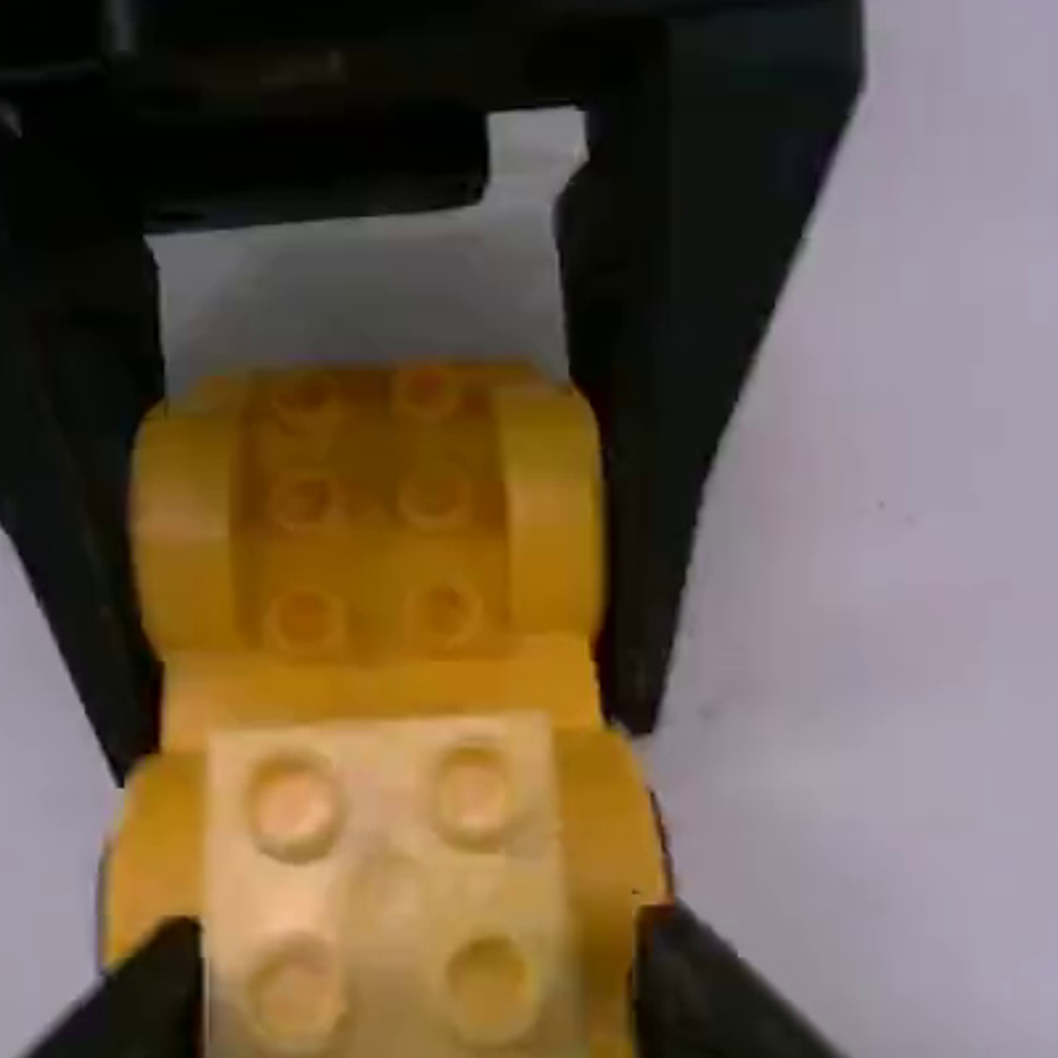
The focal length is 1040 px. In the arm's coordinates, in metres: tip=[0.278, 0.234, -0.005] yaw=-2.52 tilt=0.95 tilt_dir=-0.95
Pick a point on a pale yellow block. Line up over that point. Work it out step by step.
Pale yellow block: pixel (382, 972)
Going straight down, the gripper lands at: (431, 969)
Error right in the picture ≈ -0.003 m
Error up in the picture ≈ -0.001 m
Picture right, in the arm's axes = (cos(yaw), sin(yaw)) = (cos(-2.52), sin(-2.52)) = (-0.813, -0.582)
Picture up, in the arm's axes = (-sin(yaw), cos(yaw)) = (0.582, -0.813)
Move = error right · picture right + error up · picture up = -0.003 · (-0.813, -0.582) + (-0.001) · (0.582, -0.813) = (0.002, 0.003) m
New position = tip + move = (0.278, 0.234) + (0.002, 0.003) = (0.280, 0.237) m
Length of the move = √(0.002² + 0.003²) = 0.004 m
Lined up already (within 0.02 m)? 0.004 < 0.02, so yes
